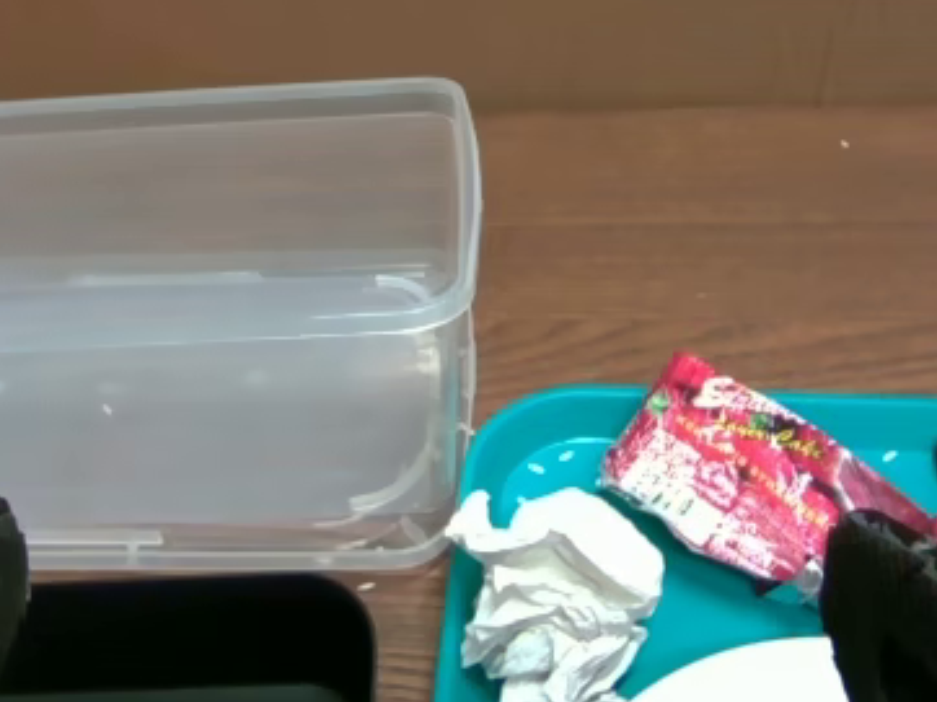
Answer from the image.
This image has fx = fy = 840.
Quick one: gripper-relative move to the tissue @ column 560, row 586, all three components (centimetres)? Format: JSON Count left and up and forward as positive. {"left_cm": -3.9, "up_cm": -12.1, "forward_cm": 10.2}
